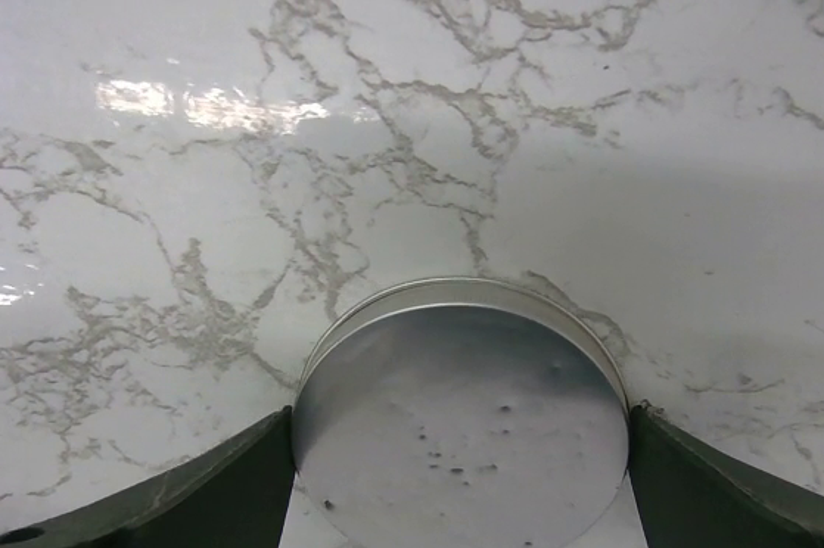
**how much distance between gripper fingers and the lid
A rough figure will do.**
1 centimeter.

